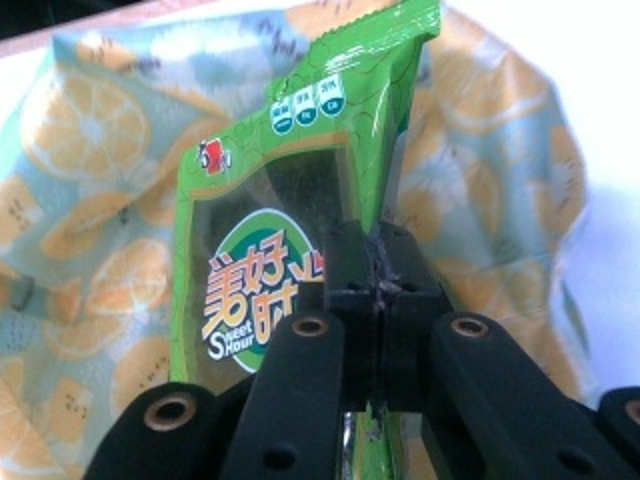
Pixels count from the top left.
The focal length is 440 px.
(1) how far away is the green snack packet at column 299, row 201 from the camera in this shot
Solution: 5.2 in.
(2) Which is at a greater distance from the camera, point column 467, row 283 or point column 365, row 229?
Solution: Point column 467, row 283.
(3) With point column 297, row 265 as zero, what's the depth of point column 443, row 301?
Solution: -1.8 in.
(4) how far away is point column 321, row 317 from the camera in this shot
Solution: 3.0 in.
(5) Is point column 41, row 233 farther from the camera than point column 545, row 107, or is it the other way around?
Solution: Point column 41, row 233.
